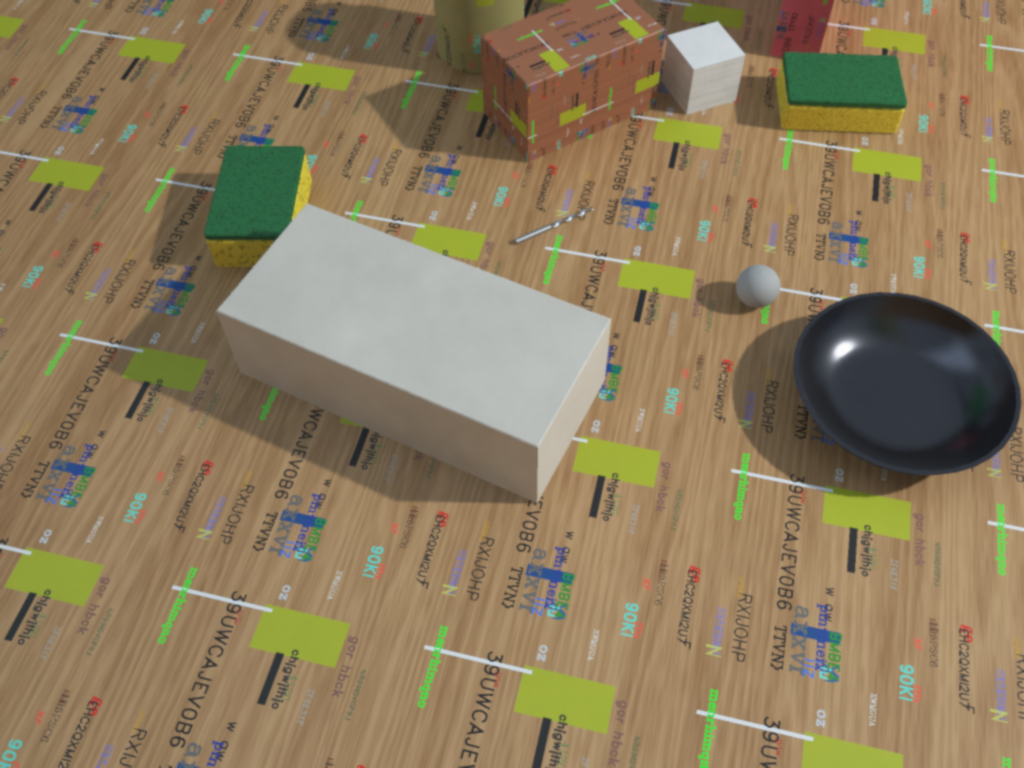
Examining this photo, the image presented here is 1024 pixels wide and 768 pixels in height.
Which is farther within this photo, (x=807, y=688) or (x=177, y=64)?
(x=177, y=64)

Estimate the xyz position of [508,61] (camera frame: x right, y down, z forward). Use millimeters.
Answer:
(-3, -238, 756)

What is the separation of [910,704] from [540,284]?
0.360 metres

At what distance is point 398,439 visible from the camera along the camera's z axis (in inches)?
25.83

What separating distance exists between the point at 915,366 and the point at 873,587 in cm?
16.6

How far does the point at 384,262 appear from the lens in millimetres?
657

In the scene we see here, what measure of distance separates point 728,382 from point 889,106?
11.09 inches

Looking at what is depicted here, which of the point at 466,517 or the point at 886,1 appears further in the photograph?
the point at 886,1

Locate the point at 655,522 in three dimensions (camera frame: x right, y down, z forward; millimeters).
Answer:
(88, 84, 626)

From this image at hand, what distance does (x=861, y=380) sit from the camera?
678 mm

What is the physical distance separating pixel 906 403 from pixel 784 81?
298 mm

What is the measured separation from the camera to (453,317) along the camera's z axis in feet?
2.069

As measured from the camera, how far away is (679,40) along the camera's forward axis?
81.5 cm

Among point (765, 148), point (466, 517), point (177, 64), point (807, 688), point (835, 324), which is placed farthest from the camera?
point (177, 64)

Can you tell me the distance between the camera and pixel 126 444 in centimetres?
66.2

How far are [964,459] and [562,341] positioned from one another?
0.841ft

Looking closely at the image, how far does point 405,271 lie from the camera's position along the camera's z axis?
2.140 feet

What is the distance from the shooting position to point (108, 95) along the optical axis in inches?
33.63

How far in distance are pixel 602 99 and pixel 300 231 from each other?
27.1cm

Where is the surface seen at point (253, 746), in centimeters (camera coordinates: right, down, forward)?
(-13.9, 19.5, 55.3)

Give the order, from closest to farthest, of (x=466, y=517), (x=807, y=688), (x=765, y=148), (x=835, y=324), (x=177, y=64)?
(x=807, y=688), (x=466, y=517), (x=835, y=324), (x=765, y=148), (x=177, y=64)

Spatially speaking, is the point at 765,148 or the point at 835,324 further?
the point at 765,148

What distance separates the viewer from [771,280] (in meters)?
0.697
